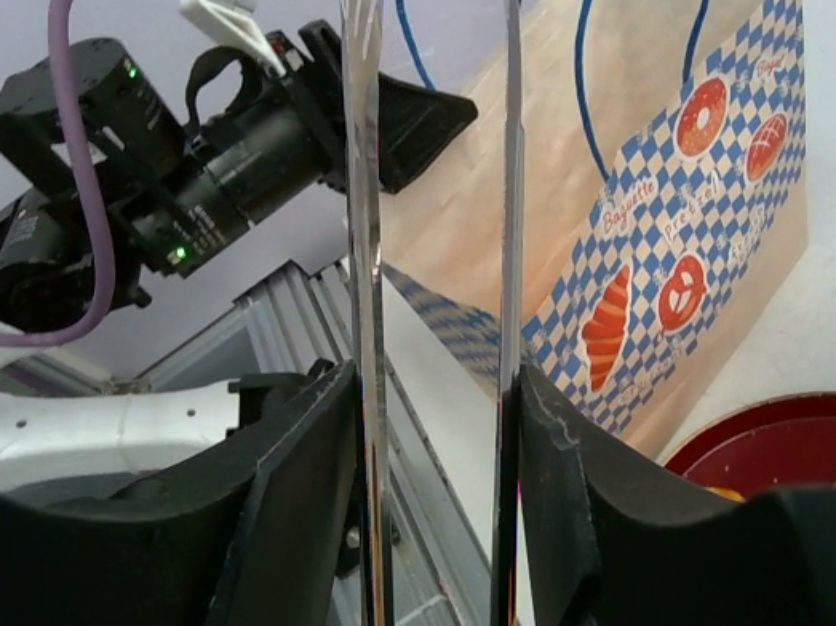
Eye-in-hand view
Q: Answer left or right: which side of the hand is the round dark-red plate at (803, 438) on in the photo?
A: right
Q: to avoid bumping into the checkered bag at (692, 233), should the gripper go left or right?
A: left
Q: In the image, to move the checkered bag at (692, 233) to the round dark-red plate at (803, 438), is the direction down or up?
A: down
Q: Does 28 cm of forward motion undershoot the checkered bag at (692, 233), in terms of where the gripper's fingertips end up? True or false?
A: false
